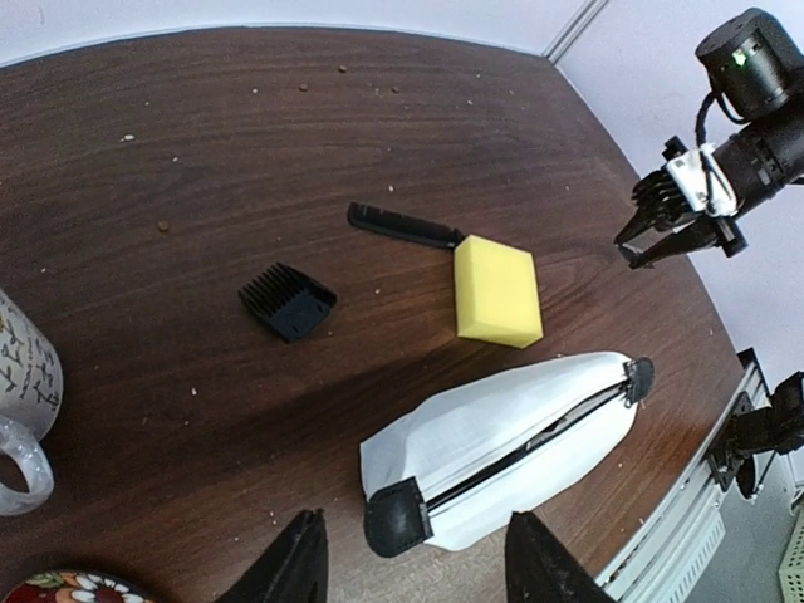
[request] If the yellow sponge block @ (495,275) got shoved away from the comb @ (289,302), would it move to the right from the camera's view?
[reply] yes
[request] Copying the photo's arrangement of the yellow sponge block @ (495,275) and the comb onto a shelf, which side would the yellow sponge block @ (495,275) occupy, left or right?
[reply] right
